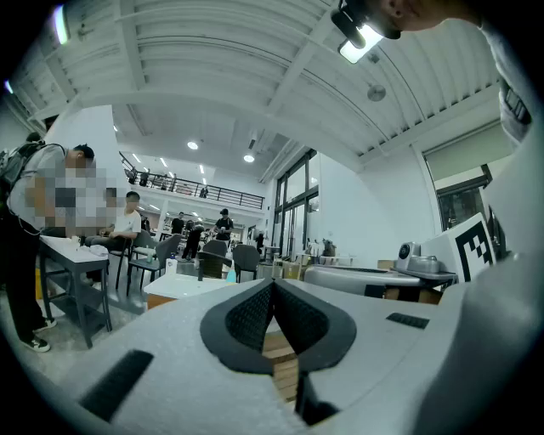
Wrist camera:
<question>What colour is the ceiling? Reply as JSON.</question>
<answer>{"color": "white"}</answer>
<question>How far does the camera sit from the point at (241, 169) (m)? Roughly is fine. Number only.</question>
<answer>6.9</answer>
<question>Is it more than 3 m from the camera to the point at (212, 104)?</question>
<answer>No.</answer>
<question>How far into the scene is the spot at (178, 288), counting from the camera (m)? Roughly is fine. Number only.</question>
<answer>0.7</answer>
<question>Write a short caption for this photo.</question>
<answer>Gripper's view of a busy indoor hall</answer>
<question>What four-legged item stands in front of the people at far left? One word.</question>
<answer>Table</answer>
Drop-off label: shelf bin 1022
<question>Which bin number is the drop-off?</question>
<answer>Bin 1022</answer>
